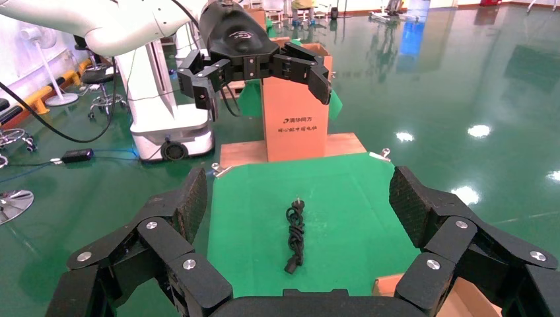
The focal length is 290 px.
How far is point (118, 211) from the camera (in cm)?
81.6
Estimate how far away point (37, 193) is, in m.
0.895
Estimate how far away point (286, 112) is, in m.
0.872
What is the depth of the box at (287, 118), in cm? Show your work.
Physical span ≈ 19.9 cm
Opposite edges: (264, 120), (328, 116)
Span in pixels = √((328 − 264)² + (120 − 116)²) = 64 px
Distance from the camera = focal length × physical span / span in pixels = 290 × 19.9 / 64 = 90.2 cm
